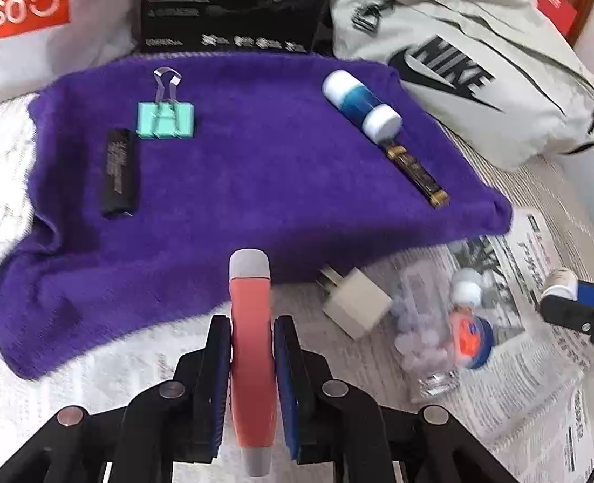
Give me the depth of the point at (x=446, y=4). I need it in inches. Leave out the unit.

11.5

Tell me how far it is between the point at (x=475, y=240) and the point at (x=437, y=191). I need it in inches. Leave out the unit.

2.2

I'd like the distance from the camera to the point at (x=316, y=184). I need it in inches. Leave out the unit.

9.6

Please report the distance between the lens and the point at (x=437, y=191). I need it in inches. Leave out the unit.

10.5

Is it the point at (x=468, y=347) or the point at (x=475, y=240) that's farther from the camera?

point at (x=475, y=240)

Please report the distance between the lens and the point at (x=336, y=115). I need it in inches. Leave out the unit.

12.0

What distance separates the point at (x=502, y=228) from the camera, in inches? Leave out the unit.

10.7

